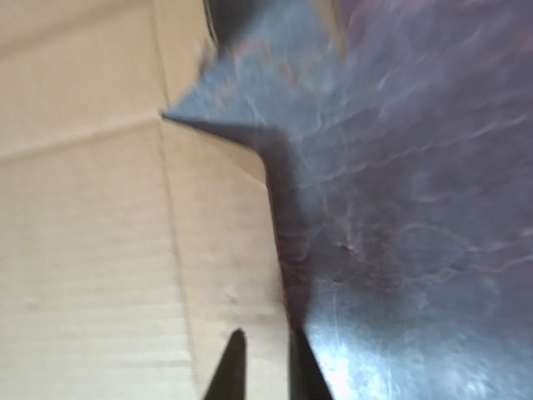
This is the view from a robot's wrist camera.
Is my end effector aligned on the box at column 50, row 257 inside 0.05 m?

nope

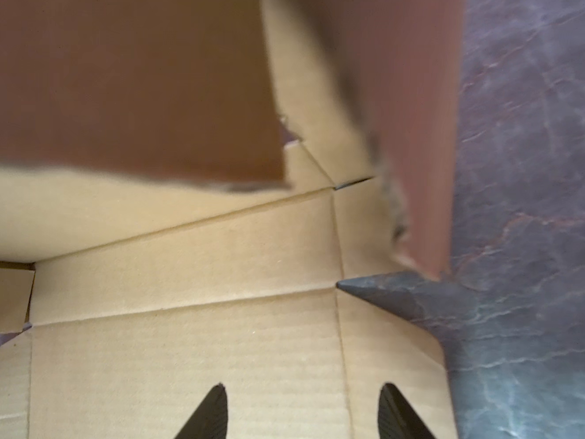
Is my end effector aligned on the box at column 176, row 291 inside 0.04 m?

nope

